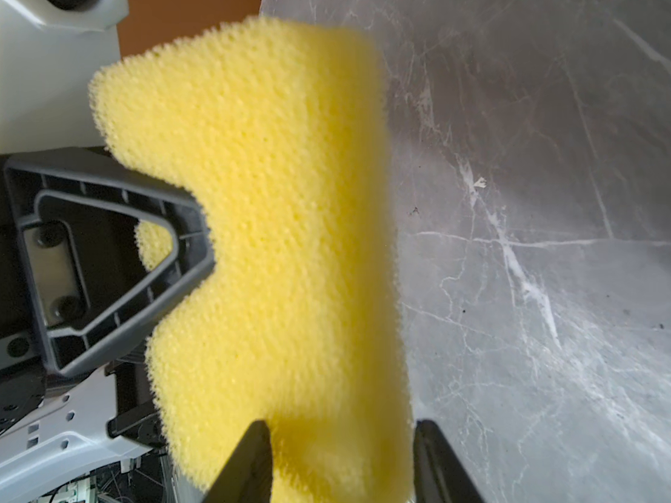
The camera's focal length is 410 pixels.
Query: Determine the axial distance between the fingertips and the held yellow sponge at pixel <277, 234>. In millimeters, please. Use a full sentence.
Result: Along where the gripper points, the separation between its tips and the held yellow sponge at pixel <277, 234> is 12mm.
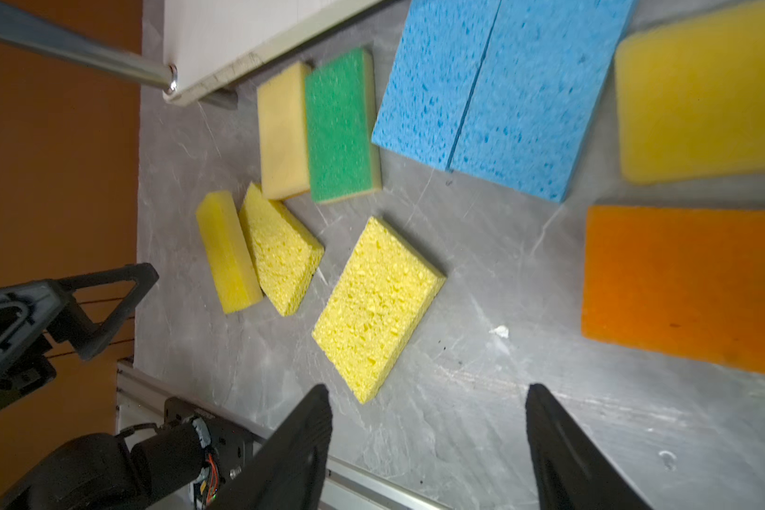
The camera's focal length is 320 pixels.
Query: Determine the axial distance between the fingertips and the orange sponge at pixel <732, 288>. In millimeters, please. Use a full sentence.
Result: Along where the gripper points, the separation between its tips and the orange sponge at pixel <732, 288> is 50mm.
